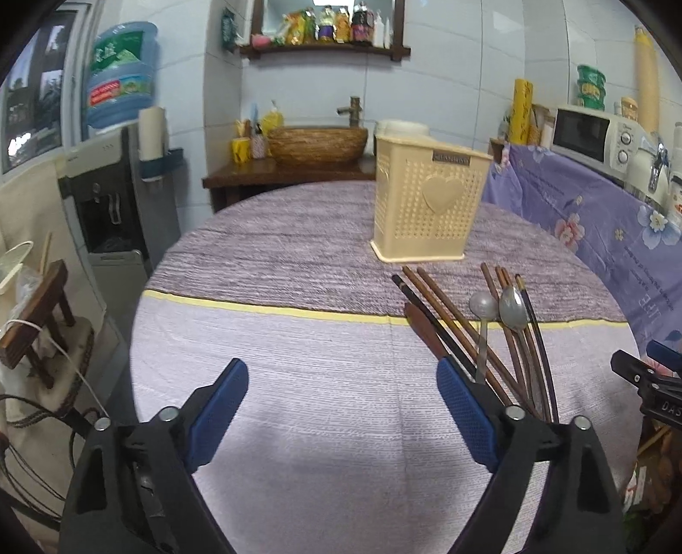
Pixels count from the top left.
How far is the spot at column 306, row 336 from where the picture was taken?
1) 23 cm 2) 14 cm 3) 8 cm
1)
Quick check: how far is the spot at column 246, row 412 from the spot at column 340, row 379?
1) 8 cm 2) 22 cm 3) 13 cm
1)
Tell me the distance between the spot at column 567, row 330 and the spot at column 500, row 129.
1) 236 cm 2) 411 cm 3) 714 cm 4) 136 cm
4)
